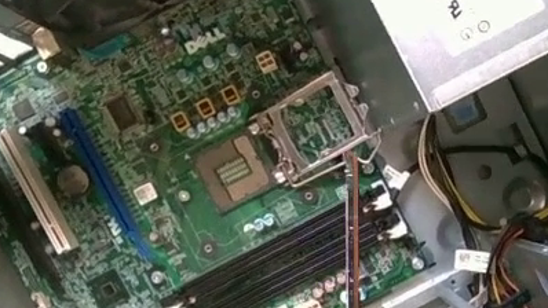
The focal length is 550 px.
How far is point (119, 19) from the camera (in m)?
0.29
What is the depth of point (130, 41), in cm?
35.3
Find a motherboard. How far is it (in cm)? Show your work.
Position in the image: (154, 173)
Edge pixels: (21, 272), (363, 107)
Size in pixels = √((363 - 21)² + (272 - 107)²) = 380 px
Real size ≈ 25.0 cm
Distance from the camera = focal length · real size / size in pixels = 550 · 25.0 / 380 = 36.2 cm
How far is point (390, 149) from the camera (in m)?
0.37
